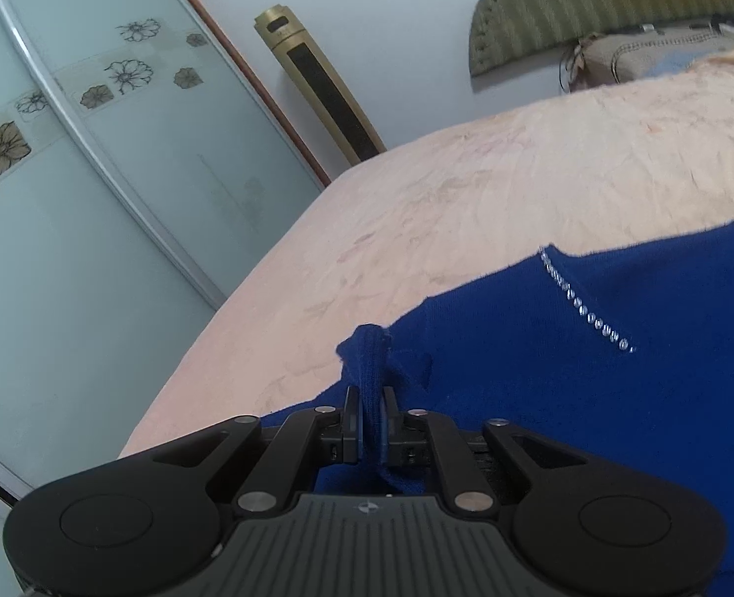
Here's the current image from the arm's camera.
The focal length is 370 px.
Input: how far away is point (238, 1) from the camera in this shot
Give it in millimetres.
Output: It's 1056 millimetres away.
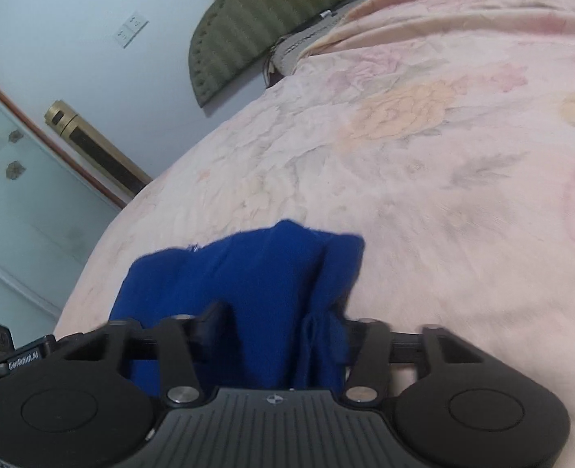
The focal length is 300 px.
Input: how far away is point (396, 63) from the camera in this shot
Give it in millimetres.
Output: It's 270 millimetres away.
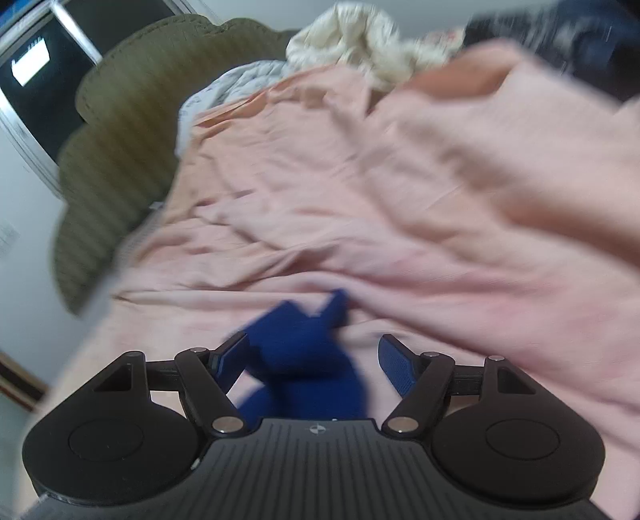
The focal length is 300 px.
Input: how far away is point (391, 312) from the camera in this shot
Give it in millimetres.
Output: It's 149 millimetres away.
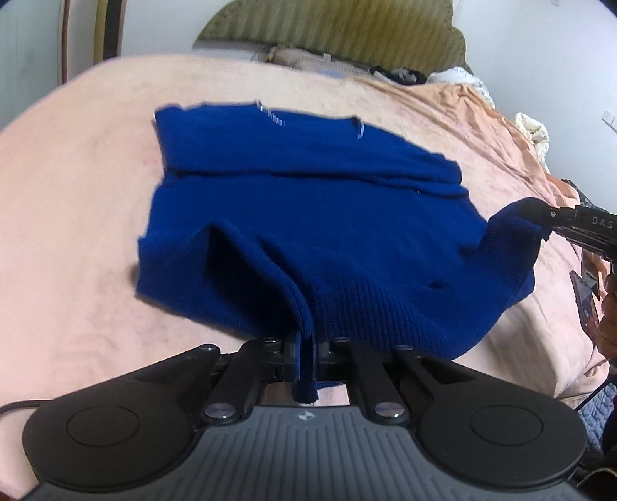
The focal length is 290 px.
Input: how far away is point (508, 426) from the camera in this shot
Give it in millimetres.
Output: It's 45 millimetres away.
